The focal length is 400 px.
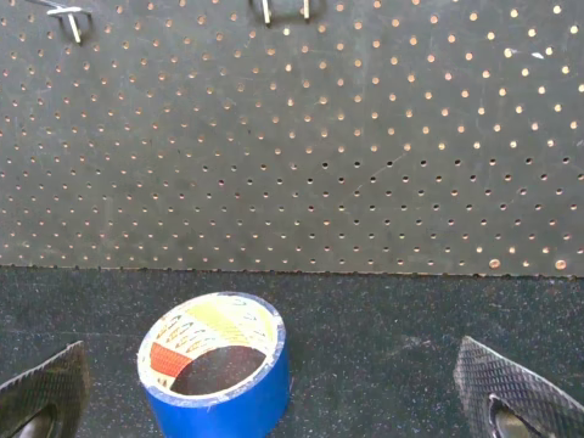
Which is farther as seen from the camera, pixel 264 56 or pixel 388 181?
pixel 388 181

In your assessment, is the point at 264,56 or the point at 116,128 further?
the point at 116,128

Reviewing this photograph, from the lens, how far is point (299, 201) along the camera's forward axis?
342 millimetres

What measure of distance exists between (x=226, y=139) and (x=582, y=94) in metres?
0.26

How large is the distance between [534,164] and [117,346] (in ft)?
1.15

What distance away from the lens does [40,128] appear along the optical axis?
34.3 centimetres

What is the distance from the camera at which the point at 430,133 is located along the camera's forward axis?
306 millimetres

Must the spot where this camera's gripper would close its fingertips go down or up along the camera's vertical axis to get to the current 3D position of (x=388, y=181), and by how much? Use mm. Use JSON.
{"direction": "up", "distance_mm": 61}

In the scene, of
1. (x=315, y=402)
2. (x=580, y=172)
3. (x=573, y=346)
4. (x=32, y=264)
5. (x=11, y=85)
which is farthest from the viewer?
(x=32, y=264)

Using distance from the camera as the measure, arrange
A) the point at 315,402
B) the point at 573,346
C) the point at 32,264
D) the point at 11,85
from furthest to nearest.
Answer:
the point at 32,264 > the point at 11,85 > the point at 573,346 > the point at 315,402

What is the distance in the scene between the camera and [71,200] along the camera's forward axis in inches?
14.56

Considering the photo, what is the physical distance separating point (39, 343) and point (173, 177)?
0.17 metres

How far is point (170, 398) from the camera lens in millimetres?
207

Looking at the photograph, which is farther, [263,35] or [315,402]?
[263,35]

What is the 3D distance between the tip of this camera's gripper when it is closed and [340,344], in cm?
20.8

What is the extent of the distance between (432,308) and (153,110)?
27.6 centimetres

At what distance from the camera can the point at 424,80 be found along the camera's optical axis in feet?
0.95

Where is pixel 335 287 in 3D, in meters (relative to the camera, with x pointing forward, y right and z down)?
(0.350, 0.037, 0.060)

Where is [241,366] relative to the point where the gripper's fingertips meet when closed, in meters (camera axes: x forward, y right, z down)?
(0.181, -0.031, 0.073)

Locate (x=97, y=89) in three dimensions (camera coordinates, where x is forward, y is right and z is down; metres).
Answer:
(0.321, -0.160, -0.107)

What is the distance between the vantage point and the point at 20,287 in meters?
0.38

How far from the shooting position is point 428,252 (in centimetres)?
34.8

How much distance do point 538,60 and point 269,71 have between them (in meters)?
0.18

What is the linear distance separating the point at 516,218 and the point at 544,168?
0.04 metres

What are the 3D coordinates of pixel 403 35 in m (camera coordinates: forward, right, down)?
(0.280, 0.077, -0.127)

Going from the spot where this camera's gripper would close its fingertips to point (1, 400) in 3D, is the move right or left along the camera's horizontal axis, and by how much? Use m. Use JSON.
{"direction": "left", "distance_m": 0.046}

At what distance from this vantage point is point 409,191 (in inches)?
12.88
